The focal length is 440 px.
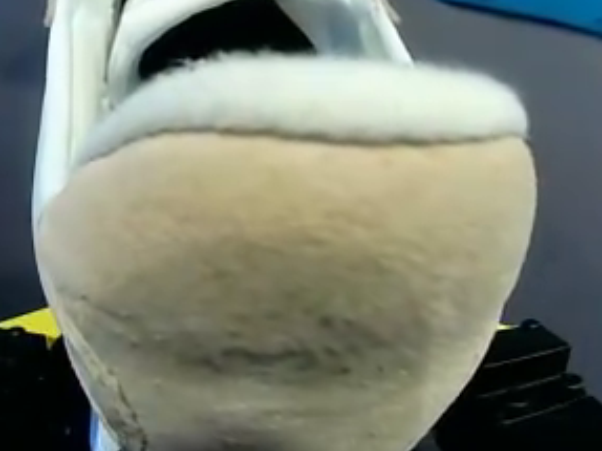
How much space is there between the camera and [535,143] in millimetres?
246

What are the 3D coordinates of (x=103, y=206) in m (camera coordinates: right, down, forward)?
(-0.023, -0.002, 0.048)

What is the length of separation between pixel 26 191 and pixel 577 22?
1.809ft

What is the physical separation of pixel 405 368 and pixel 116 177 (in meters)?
0.046

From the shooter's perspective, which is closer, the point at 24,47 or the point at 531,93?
the point at 24,47

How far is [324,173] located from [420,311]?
22mm

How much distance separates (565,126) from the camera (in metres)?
0.268

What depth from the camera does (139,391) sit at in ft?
0.188

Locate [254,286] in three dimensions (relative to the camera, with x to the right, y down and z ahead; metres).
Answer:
(-0.005, 0.007, 0.049)

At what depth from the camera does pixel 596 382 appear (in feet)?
0.506

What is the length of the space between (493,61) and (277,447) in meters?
0.325

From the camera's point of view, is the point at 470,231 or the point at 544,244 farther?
the point at 544,244

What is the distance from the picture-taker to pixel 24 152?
166 millimetres

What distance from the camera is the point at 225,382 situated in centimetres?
5.6

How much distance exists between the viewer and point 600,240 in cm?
20.7

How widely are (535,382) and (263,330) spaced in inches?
2.30

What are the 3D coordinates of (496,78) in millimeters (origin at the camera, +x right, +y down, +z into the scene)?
(144, -99, 285)

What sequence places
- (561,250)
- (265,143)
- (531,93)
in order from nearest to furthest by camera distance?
(265,143) < (561,250) < (531,93)

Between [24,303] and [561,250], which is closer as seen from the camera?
[24,303]

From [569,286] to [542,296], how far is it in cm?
2.1

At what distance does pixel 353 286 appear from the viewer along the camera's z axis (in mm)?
50

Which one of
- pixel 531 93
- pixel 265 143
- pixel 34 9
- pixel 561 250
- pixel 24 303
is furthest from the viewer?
pixel 531 93

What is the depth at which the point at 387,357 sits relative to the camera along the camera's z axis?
0.187 ft
